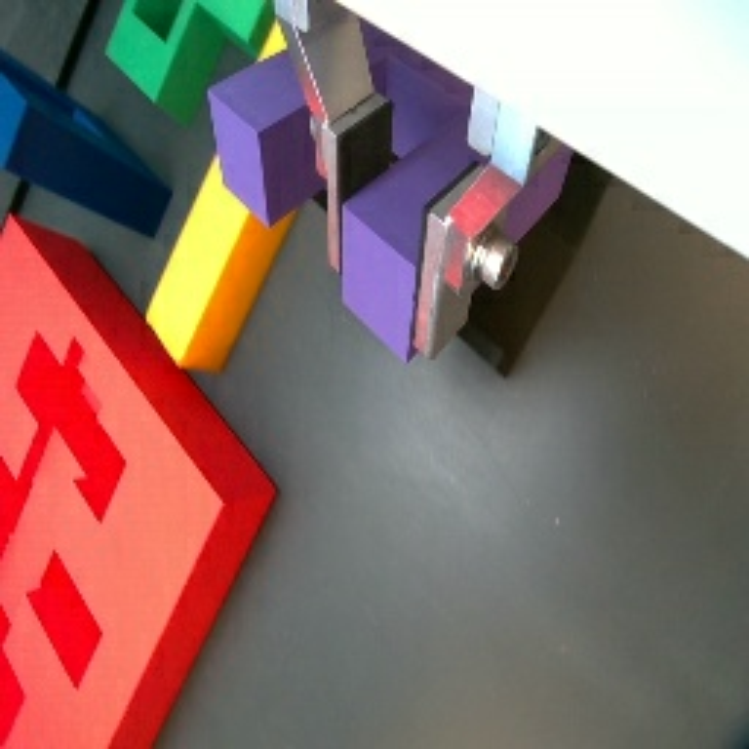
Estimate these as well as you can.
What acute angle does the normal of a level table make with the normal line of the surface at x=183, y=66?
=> 88 deg
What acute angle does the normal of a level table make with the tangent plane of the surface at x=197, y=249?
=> 90 deg
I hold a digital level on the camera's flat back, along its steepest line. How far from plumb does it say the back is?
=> 69 deg
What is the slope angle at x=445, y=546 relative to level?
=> 0 deg
